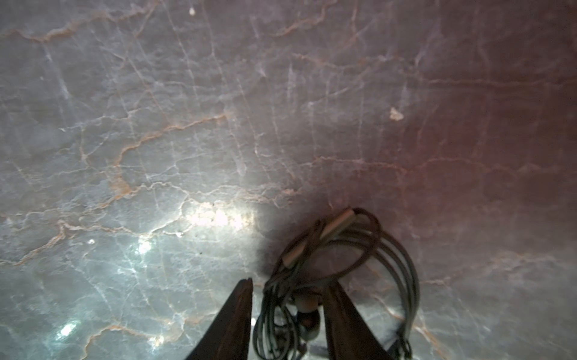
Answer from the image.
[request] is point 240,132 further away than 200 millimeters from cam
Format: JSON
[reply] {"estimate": false}
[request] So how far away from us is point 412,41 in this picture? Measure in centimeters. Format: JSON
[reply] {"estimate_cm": 8.0}
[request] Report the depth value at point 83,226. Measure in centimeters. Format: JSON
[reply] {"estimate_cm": 11.4}
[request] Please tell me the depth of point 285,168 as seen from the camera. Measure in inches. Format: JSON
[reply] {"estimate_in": 3.8}
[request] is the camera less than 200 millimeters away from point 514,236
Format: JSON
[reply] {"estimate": true}
